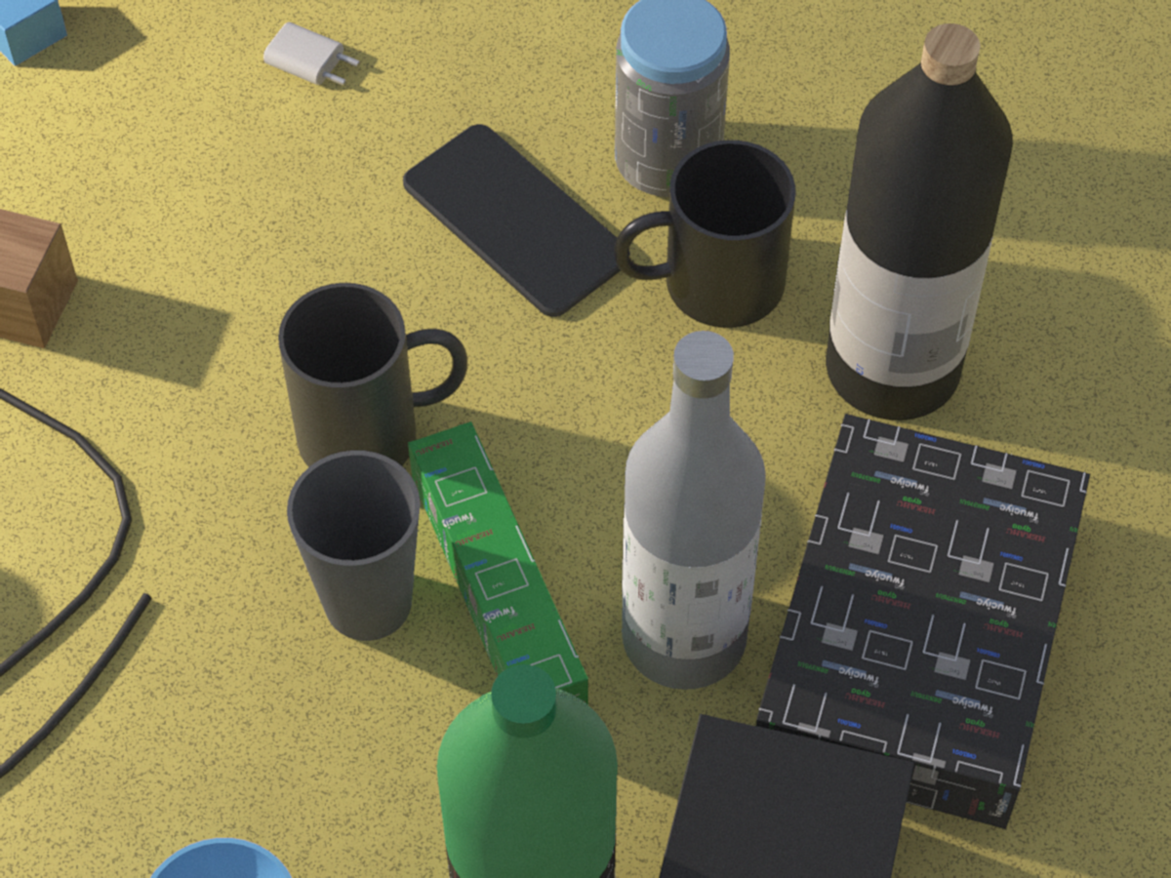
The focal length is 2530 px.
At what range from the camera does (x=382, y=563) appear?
1433 millimetres

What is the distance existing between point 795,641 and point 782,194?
1.029 feet

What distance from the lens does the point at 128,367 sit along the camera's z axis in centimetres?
163.3

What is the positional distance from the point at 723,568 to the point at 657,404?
24.7 cm

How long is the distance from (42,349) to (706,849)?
1.878 feet

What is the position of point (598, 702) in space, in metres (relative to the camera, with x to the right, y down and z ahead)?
(0.008, 0.157, 1.506)

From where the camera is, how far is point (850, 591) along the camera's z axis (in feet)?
4.857

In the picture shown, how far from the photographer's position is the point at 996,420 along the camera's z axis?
5.284 feet

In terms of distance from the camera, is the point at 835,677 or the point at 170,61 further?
the point at 170,61

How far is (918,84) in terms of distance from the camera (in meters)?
1.390

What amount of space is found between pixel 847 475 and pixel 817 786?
220 millimetres

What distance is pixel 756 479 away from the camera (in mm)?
1359

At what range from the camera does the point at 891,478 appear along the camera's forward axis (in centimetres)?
152.1

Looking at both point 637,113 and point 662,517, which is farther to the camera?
point 637,113

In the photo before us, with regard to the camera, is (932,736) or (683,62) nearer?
(932,736)

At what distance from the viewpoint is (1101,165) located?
67.70 inches

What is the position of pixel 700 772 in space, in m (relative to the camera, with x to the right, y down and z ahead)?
(0.063, 0.183, 1.389)
